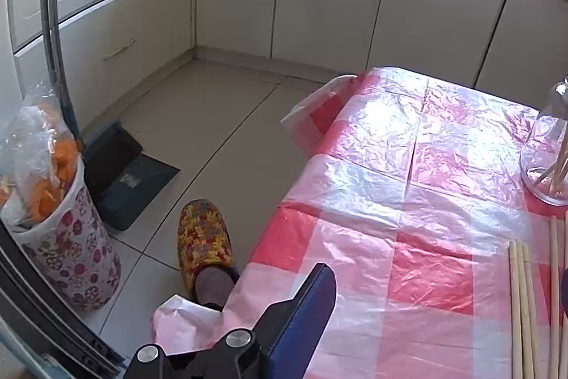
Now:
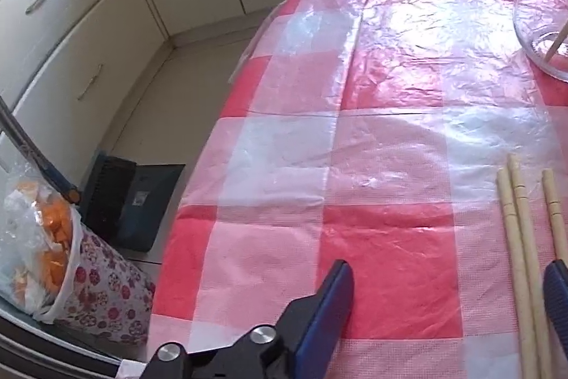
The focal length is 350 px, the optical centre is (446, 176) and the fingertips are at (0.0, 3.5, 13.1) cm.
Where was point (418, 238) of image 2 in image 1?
[451, 262]
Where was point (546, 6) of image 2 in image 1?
[540, 148]
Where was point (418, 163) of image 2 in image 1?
[453, 224]
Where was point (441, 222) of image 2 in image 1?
[465, 257]
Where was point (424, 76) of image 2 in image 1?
[459, 175]
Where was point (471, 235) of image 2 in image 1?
[480, 267]
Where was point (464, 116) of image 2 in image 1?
[481, 205]
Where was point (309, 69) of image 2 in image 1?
[385, 145]
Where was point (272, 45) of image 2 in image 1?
[355, 116]
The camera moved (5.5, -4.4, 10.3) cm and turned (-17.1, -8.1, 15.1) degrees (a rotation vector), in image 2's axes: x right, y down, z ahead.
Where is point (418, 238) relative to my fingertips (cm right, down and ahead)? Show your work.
Match in image 1: (451, 262)
Lens distortion: small
With the camera's turn undone = (451, 262) rotated by (17.1, 8.1, -15.1) degrees = (508, 147)
Parallax in y = 147 - 238 = -91 px
Pixels from centre = 147 - 176 = -29 px
Depth = (focal length * move down - pixels from centre * move ahead) / parallax = (350 * (-4.4) - (-29) * 10.3) / (-91) = (-1540 - (-298.7)) / (-91) = -1241.3 / (-91) = 13.6 cm
Right of the camera = (x - centre x) * depth / focal length = (418 - 446) * 13.6 / 350 = -1.1 cm
Down from the camera = (y - centre y) * depth / focal length = (238 - 176) * 13.6 / 350 = 2.4 cm
From the fingertips = (right, down, depth) - fingertips = (-1.1, 2.4, 13.6) - (0.0, 3.5, 13.1) = (-1.1, -1.1, 0.5) cm
Between the fingers? maybe
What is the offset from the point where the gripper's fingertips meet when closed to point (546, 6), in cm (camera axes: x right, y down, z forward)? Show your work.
Match in image 1: (540, 148)
Lens distortion: too large to triangulate
Depth by eye ~ 16.5 cm
Right of the camera ~ 5.3 cm
Down from the camera ~ -9.0 cm
From the fingertips = (right, down, depth) - fingertips = (5.3, -9.0, 16.5) - (0.0, 3.5, 13.1) = (5.3, -12.5, 3.4) cm
Between the fingers? no
